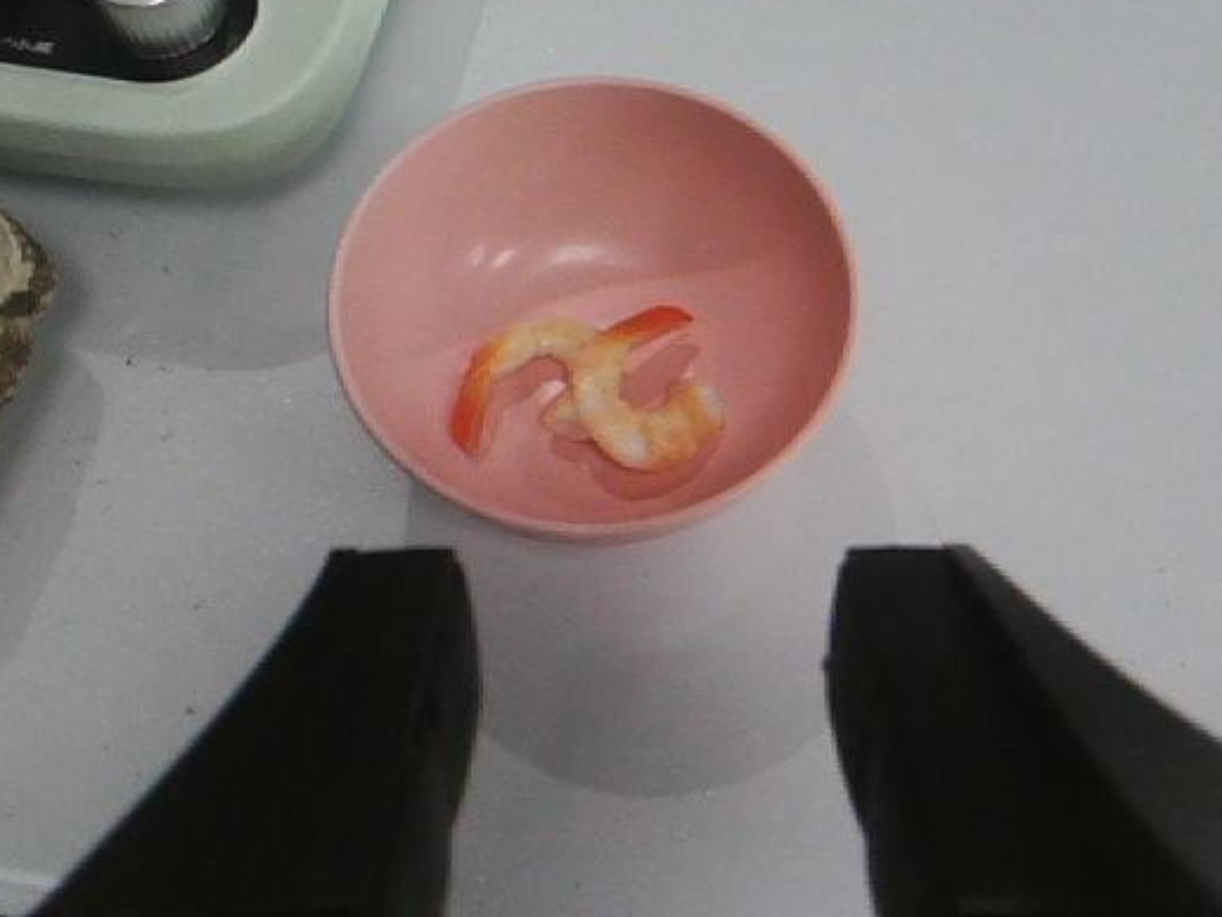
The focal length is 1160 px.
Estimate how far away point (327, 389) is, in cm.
34.7
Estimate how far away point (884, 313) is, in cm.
35.7
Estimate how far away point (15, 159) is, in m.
0.346
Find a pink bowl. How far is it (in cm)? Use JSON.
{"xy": [593, 200], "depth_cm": 34.3}
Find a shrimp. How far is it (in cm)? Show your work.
Location: (524, 342)
Opposite edges: (450, 425), (563, 318)
Size in the image = sqrt((563 - 450)**2 + (425 - 318)**2) = 156 px
Real size ~ 4.6 cm
Depth = focal length * real size / size in the image = 1160 * 4.6 / 156 = 34.2 cm
